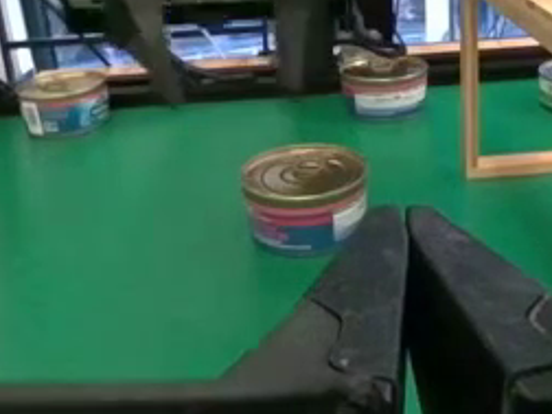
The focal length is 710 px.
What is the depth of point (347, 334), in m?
0.07
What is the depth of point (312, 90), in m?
0.78
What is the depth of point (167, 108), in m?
0.76
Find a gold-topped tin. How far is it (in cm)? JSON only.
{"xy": [301, 198], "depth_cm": 44.5}
